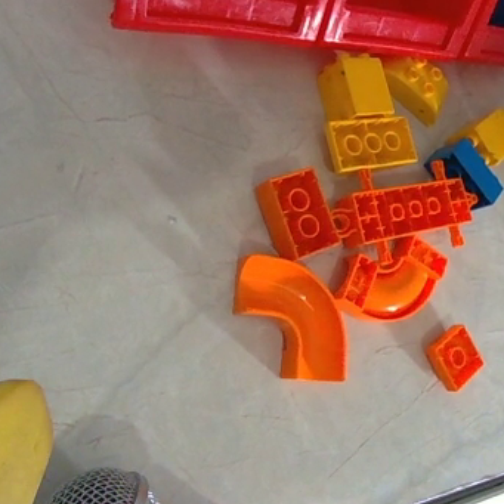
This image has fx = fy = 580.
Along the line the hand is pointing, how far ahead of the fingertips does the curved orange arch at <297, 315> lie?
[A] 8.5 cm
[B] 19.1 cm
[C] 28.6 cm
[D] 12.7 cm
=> [B]
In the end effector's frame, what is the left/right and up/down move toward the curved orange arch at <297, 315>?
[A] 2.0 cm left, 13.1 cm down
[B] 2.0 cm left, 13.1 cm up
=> [A]
